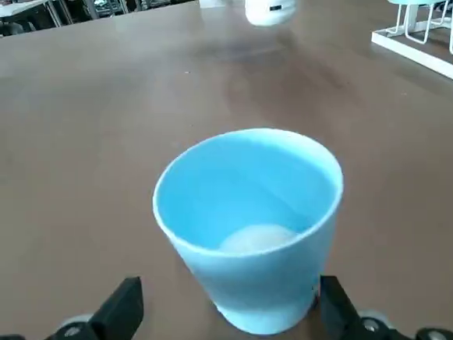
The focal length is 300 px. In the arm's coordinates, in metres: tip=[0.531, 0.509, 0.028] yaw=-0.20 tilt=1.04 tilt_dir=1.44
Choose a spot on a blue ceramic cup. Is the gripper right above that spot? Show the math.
Blue ceramic cup: at (267, 178)
Going straight down, the gripper lands at: (240, 303)
Offset right in the image ≈ 0.023 m
Offset up in the image ≈ 0.038 m
Image right, in the arm's axes = (cos(yaw), sin(yaw)) = (cos(-0.20), sin(-0.20)) = (0.980, -0.199)
Image up, in the arm's axes = (-sin(yaw), cos(yaw)) = (0.199, 0.980)
Move = offset right × image right + offset up × image up = 0.023 × (0.980, -0.199) + 0.038 × (0.199, 0.980) = (0.030, 0.033) m
Goal = tip + move = (0.531, 0.509) + (0.030, 0.033) = (0.561, 0.542) m
Length of the move = √(0.030² + 0.033²) = 0.045 m
Lined up (within 0.02 m)? 0.045 ≥ 0.02, so no
